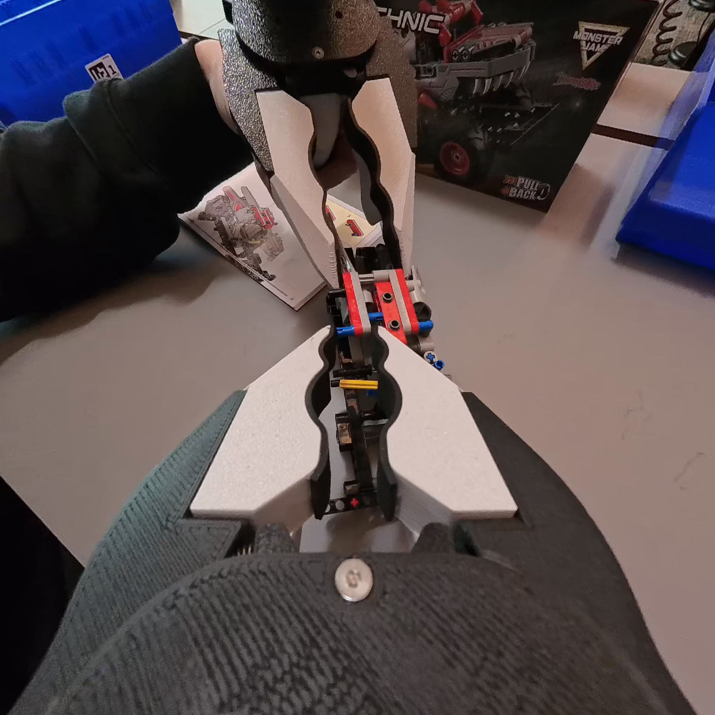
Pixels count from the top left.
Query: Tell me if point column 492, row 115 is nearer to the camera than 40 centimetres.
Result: yes
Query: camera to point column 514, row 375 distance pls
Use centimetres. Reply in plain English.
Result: The camera is 23.6 centimetres from point column 514, row 375.
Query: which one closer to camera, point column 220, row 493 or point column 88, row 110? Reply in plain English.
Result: The closer one is point column 220, row 493.
